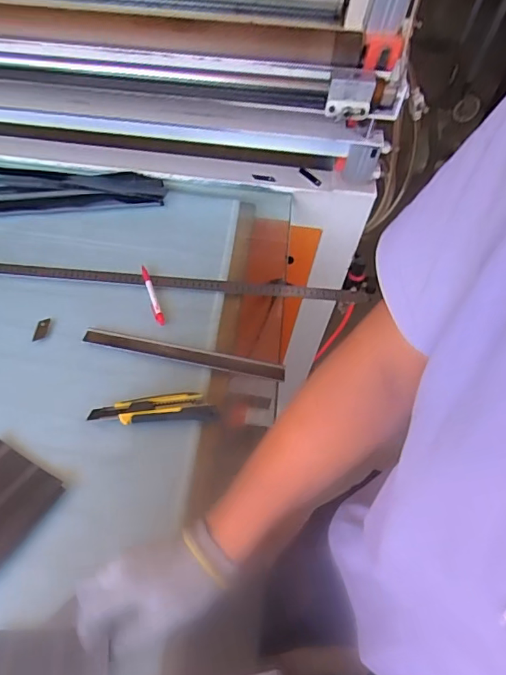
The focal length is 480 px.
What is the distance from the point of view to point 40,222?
894 mm

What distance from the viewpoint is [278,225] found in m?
1.075

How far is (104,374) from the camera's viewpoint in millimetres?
640

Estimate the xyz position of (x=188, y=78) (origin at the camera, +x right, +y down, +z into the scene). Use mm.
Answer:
(-131, -435, 935)

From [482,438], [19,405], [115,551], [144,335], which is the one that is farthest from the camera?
[144,335]

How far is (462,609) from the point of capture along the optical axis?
25.4 centimetres

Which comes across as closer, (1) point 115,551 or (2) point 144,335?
(1) point 115,551

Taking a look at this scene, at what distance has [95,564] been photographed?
1.530ft

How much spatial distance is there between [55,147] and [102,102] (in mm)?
181

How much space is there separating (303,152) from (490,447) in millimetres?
909

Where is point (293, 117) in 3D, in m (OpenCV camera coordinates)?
(0.053, -0.369, 0.967)

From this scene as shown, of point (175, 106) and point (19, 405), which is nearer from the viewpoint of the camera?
point (19, 405)

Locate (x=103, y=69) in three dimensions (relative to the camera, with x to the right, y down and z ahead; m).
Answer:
(-0.283, -0.459, 0.926)

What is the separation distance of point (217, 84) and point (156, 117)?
0.425ft

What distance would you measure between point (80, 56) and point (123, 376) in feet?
2.092

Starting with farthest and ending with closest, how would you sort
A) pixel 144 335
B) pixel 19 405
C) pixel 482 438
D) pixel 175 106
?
pixel 175 106
pixel 144 335
pixel 19 405
pixel 482 438

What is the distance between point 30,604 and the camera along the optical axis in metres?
0.415

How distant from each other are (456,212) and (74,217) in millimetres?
768

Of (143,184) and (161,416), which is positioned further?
(143,184)

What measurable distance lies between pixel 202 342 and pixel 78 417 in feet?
0.693

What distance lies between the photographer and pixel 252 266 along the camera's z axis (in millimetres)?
1109

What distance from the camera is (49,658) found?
0.377m

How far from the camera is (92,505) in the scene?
19.90 inches
